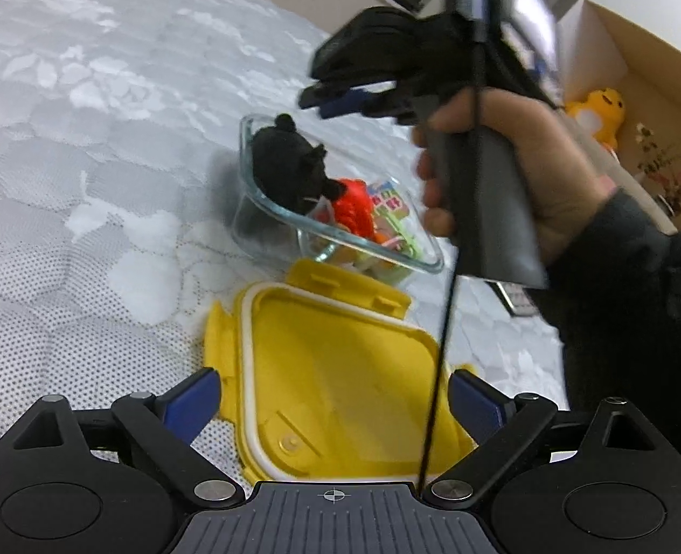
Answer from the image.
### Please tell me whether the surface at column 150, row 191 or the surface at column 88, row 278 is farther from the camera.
surface at column 150, row 191

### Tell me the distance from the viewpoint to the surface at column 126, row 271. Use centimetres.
21.1

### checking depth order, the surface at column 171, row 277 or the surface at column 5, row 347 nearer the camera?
surface at column 5, row 347

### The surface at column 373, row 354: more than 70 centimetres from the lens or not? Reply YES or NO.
NO

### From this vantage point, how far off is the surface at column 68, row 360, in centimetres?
15.8

